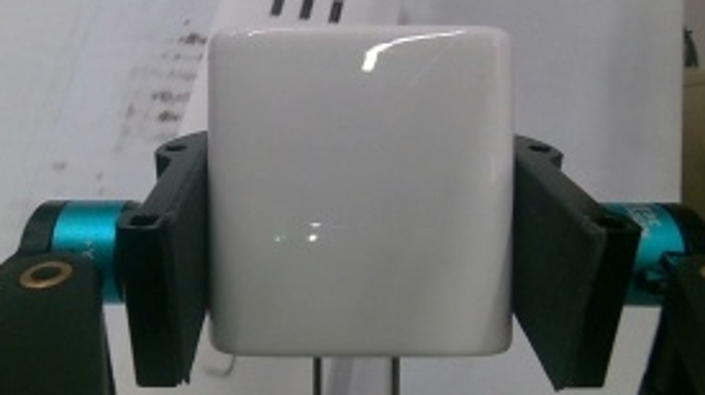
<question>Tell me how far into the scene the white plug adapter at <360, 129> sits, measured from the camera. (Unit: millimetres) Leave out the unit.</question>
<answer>89</answer>
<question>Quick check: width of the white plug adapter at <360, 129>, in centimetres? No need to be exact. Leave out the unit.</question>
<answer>5</answer>
